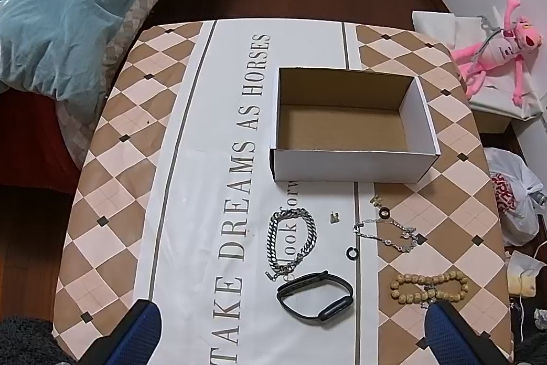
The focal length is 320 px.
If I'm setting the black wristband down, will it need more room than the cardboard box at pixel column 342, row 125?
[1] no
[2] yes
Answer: [1]
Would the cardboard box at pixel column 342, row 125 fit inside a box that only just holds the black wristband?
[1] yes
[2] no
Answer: [2]
